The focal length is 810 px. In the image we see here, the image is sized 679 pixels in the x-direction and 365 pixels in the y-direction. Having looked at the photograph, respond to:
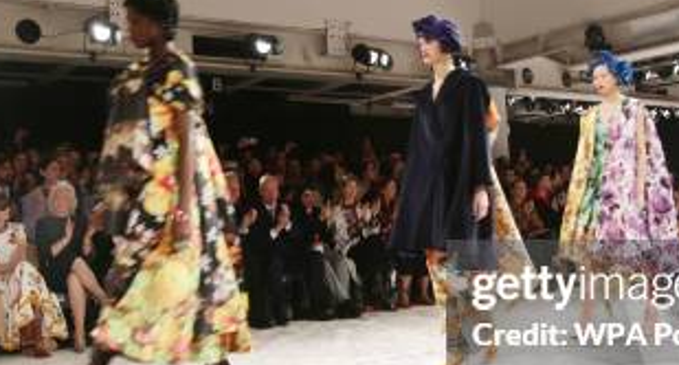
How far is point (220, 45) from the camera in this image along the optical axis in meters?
8.69

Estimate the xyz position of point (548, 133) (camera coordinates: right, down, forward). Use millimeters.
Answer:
(4294, -1019, 16787)

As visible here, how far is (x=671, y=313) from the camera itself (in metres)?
5.15

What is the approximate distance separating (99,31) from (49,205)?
287 centimetres

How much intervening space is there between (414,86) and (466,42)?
0.95 metres

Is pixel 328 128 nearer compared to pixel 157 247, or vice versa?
pixel 157 247

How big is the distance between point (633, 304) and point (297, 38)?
4.95 meters

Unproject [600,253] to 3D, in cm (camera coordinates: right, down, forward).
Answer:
(129, 35, 403)

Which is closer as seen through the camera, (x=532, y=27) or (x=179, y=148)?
(x=179, y=148)

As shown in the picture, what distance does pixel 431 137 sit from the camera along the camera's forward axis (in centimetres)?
343

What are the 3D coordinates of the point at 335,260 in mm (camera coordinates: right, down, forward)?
(-38, 631, 6560)

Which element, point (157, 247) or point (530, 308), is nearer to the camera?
point (157, 247)

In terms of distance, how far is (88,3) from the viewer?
7.71 meters

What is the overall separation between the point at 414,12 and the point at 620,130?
6197 millimetres

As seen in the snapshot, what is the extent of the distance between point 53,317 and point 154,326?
9.46 feet

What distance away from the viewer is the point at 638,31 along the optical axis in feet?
33.2

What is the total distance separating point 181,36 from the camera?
8626 mm

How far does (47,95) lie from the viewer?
10.4 meters

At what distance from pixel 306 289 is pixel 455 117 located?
3.28 m

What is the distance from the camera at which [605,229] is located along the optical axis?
4.04m

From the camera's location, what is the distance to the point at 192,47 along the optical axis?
8.63m

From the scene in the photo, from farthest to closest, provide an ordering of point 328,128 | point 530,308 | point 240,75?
point 328,128, point 240,75, point 530,308

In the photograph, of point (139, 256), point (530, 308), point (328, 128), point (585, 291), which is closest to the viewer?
point (139, 256)
